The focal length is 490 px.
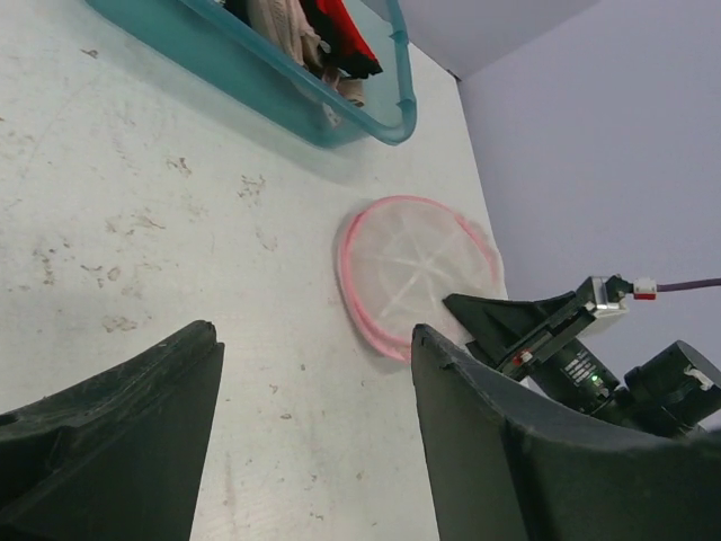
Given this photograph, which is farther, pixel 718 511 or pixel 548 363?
pixel 548 363

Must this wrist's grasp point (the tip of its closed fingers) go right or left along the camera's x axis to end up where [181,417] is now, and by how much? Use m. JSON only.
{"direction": "left", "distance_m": 0.026}

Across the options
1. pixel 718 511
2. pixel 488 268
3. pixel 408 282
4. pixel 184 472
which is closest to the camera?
pixel 718 511

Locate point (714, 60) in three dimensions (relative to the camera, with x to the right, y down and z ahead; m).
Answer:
(0.490, -0.291, 0.704)

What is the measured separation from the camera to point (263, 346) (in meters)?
0.376

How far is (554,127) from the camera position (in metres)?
0.835

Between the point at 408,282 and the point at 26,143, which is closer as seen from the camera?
the point at 26,143

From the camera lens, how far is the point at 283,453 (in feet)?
1.190

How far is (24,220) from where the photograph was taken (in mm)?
265

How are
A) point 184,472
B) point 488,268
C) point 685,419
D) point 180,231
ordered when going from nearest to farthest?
point 184,472, point 180,231, point 685,419, point 488,268

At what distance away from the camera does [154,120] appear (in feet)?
1.166

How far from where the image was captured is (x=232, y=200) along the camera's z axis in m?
0.396

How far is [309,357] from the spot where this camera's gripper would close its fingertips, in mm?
272

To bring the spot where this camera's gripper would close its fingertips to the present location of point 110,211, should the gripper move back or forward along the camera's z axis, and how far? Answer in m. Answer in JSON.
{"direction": "forward", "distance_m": 0.160}

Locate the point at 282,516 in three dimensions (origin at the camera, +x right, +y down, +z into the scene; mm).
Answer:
(-57, 178, 346)

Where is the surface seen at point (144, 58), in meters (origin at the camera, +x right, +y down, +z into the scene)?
(-0.166, -0.163, 0.364)

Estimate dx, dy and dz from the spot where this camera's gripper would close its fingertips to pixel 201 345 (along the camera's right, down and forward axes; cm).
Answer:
(-2.7, 0.1, -2.5)

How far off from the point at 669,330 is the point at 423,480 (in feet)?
1.442

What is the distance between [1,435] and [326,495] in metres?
0.361

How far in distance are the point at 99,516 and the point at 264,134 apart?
1.357ft

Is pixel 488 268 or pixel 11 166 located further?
pixel 488 268

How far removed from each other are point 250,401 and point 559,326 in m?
0.281

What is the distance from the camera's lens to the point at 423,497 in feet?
1.579

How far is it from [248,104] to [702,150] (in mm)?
631

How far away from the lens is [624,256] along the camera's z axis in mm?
745

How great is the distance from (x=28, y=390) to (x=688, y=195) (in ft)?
2.621

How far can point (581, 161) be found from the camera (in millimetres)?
799
